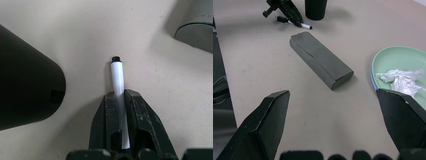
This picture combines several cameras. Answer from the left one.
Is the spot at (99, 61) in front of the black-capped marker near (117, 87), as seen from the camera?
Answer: No
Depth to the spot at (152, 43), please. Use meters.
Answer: Around 0.11 meters
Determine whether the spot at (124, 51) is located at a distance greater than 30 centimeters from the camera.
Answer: No
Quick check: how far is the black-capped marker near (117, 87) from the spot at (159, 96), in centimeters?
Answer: Around 4 centimeters
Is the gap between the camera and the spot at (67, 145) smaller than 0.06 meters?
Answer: No
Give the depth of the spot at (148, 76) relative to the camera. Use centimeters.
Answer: Around 11 centimeters
